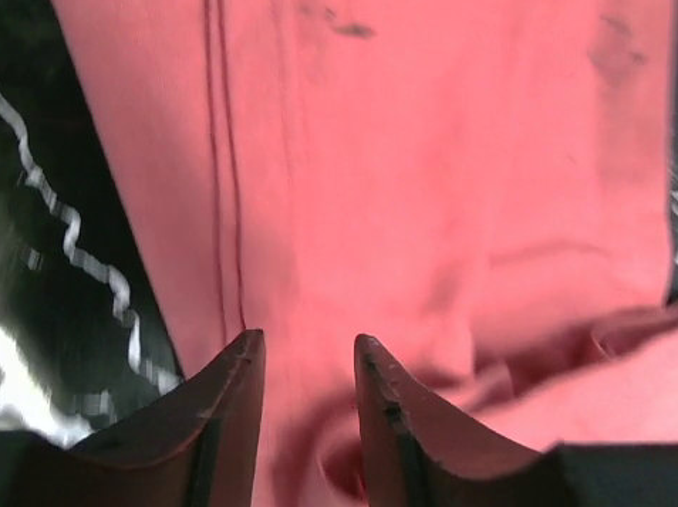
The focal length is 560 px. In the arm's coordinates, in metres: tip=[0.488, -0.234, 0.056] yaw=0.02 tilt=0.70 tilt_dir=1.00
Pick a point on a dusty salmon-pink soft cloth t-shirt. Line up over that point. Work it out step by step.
Dusty salmon-pink soft cloth t-shirt: at (394, 135)
Spot straight below the gripper: (271, 312)
Error right in the image ≈ 0.044 m
Error up in the image ≈ 0.053 m
Image right, in the arm's axes = (cos(yaw), sin(yaw)) = (cos(0.02), sin(0.02)) = (1.000, 0.020)
Image up, in the arm's axes = (-sin(yaw), cos(yaw)) = (-0.020, 1.000)
Move = error right × image right + error up × image up = 0.044 × (1.000, 0.020) + 0.053 × (-0.020, 1.000) = (0.043, 0.054) m
Target = tip + move = (0.488, -0.234) + (0.043, 0.054) = (0.531, -0.180) m
Distance to move = √(0.043² + 0.054²) = 0.069 m
Lined up before moving (within 0.02 m)? 0.069 ≥ 0.02, so no
